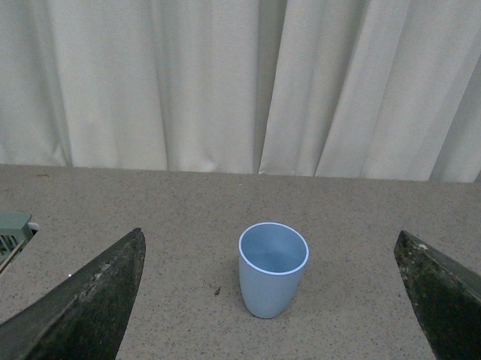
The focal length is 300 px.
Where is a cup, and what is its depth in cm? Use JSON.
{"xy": [273, 249], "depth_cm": 38.9}
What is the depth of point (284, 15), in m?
0.517
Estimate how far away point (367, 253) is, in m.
0.483
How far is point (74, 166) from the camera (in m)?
0.661
